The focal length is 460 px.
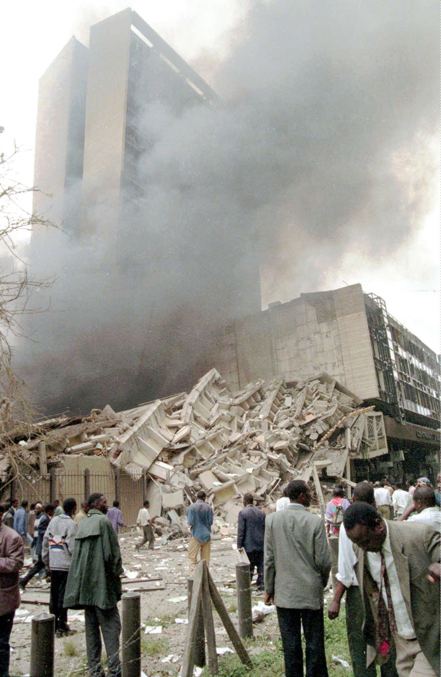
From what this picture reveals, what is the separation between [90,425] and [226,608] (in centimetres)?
1026

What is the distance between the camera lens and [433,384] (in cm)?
3756

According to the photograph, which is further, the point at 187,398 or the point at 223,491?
the point at 187,398

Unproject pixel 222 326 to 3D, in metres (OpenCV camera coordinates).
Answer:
(0.13, -0.79, 29.94)

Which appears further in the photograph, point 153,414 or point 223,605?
point 153,414

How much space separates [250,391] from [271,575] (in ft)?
60.6

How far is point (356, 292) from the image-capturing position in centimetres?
2452

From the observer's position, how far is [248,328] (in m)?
28.7

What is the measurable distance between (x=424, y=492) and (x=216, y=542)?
26.9ft

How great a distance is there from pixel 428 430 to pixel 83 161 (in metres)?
29.6

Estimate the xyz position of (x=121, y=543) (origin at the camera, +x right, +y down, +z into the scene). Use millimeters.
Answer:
(-2205, 4582, 10328)

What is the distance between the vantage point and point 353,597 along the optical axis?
2.39 m

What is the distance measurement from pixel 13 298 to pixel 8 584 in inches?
87.8

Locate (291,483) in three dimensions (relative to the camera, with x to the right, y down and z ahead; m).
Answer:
(0.46, 0.94, 3.01)

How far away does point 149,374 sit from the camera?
28594 mm

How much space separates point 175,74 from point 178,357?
1878 cm

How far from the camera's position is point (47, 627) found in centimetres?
241

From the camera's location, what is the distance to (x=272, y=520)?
2.86 meters

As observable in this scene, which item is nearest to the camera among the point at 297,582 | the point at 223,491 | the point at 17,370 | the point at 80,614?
the point at 297,582

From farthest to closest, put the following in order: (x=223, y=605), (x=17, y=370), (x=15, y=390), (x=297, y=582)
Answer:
(x=17, y=370)
(x=15, y=390)
(x=223, y=605)
(x=297, y=582)

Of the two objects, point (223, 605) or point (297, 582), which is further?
point (223, 605)

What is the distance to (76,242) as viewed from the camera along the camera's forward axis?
2623 cm

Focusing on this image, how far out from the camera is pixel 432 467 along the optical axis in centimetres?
3466
